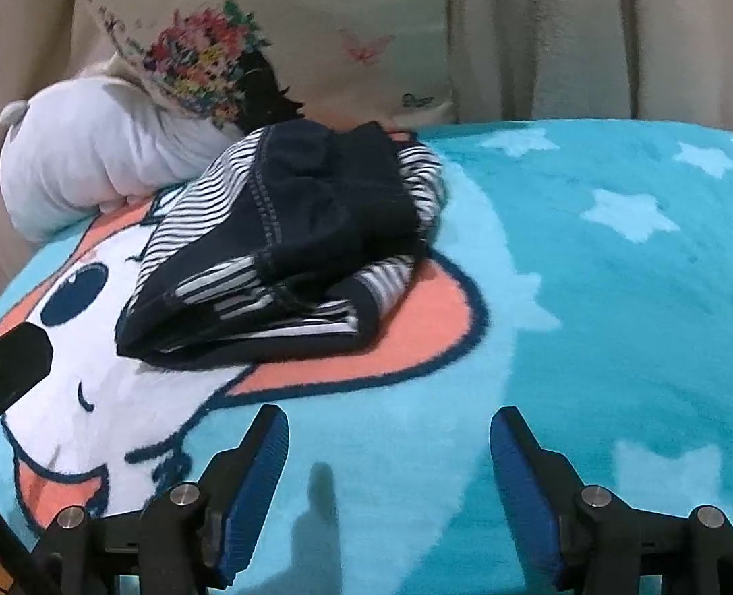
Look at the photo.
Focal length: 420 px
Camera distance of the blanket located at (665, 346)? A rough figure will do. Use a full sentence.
The blanket located at (665, 346) is at a depth of 135 millimeters.
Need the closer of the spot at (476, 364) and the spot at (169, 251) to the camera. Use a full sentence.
Looking at the spot at (476, 364) and the spot at (169, 251), what sits nearer the lens is the spot at (476, 364).
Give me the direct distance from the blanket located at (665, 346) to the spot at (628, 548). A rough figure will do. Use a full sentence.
As the crow flies, the blanket located at (665, 346) to the spot at (628, 548) is 113 millimeters.
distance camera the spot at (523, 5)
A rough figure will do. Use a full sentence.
From where the picture was taken, the spot at (523, 5) is about 252 millimeters away.
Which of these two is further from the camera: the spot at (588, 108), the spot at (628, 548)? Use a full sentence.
Between the spot at (588, 108) and the spot at (628, 548), the more distant from the lens is the spot at (588, 108).
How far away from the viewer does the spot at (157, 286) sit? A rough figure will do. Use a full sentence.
Seen from the camera, the spot at (157, 286) lies at a depth of 192 millimeters.
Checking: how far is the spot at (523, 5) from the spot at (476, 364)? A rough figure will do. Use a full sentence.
The 3D distance between the spot at (523, 5) and the spot at (476, 364) comes to 286 millimeters.
